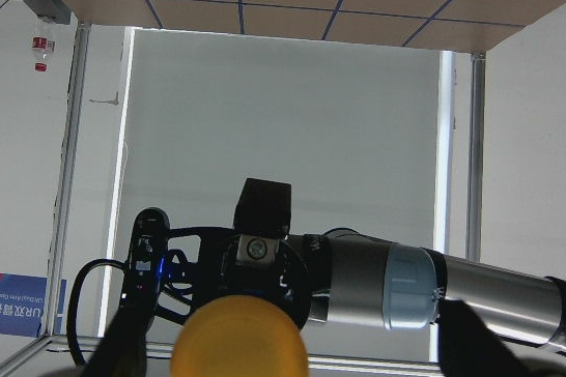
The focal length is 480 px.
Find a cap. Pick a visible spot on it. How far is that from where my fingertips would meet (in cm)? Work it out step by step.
Where the fingertips would meet: at (288, 314), depth ≈ 16.0 cm
Cap: at (237, 343), depth ≈ 26.6 cm
Ahead = object depth - fingertip depth = 26.6 - 16.0 = 10.6 cm
Right of the fingertips ≈ -2.0 cm
Down from the fingertips ≈ 5.4 cm
Straight-line distance = √(ahead² + right² + down²) = √(10.6² + (-2.0)² + 5.4²) = 12.1 cm
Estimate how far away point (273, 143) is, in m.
2.458
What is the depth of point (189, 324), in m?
0.287
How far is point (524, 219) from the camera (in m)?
2.390
